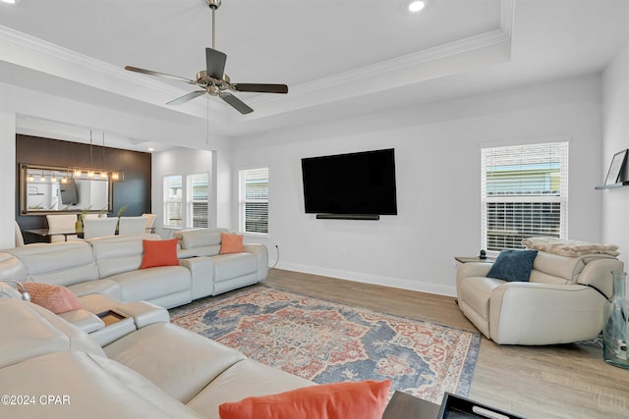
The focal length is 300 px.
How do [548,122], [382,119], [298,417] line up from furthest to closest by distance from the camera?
[382,119]
[548,122]
[298,417]

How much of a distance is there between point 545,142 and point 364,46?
243 centimetres

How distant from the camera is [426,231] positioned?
4355mm

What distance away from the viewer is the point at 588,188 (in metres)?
3.39

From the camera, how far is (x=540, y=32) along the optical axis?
255cm

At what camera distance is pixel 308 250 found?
18.2ft

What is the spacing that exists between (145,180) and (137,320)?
7596mm

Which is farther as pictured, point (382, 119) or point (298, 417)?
point (382, 119)

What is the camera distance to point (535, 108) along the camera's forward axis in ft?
11.9

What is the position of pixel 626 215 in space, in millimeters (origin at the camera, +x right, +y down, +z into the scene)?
(2810, 53, 2715)

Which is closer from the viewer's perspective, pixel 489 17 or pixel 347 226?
pixel 489 17

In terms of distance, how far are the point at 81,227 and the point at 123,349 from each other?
5252mm

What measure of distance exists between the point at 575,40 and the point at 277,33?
2759mm

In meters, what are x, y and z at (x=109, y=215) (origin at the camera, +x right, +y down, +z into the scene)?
(-5.19, 0.15, 7.63)

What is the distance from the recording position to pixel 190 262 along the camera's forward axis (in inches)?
154

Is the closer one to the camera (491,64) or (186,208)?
(491,64)

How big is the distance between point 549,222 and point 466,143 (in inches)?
54.1

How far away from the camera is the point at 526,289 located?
258 cm

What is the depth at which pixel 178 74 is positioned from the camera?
411 centimetres

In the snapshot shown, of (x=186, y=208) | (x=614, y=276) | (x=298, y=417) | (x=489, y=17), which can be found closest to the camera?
(x=298, y=417)

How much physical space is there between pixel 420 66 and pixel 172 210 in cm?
696

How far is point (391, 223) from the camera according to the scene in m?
4.65

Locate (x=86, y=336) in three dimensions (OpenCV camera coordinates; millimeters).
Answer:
(-974, 543, 1291)
